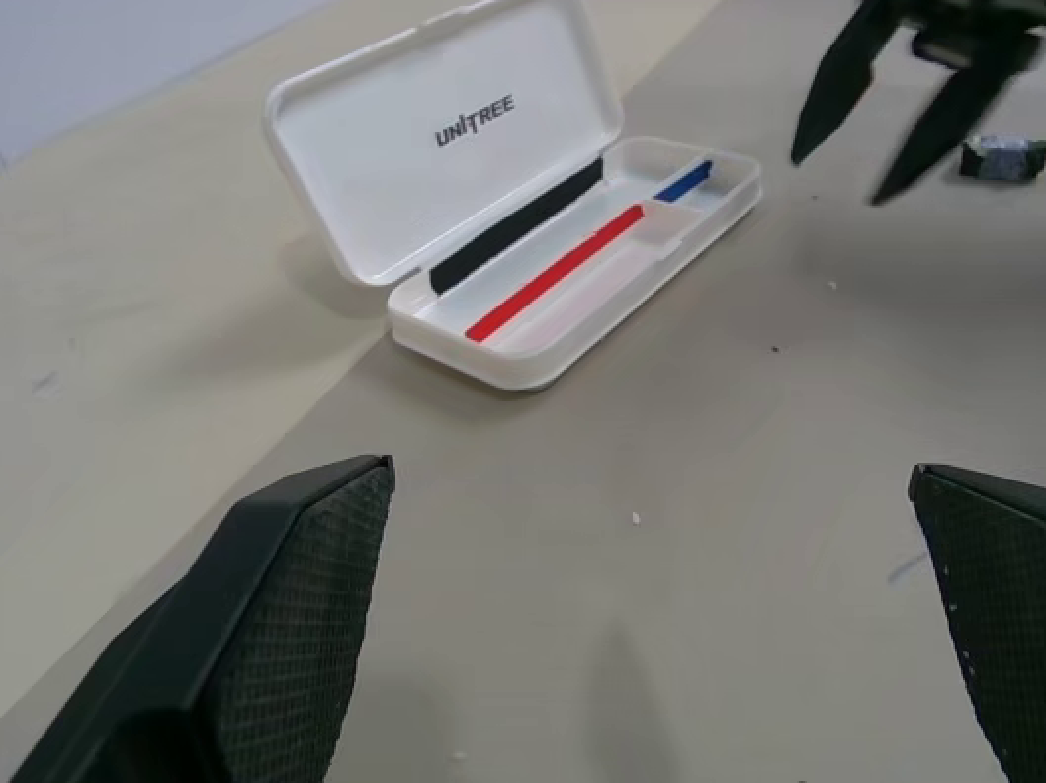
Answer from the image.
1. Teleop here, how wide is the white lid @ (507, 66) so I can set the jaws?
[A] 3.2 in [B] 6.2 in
[A] 3.2 in
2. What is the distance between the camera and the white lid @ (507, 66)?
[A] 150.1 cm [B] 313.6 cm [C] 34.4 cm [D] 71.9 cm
[C] 34.4 cm
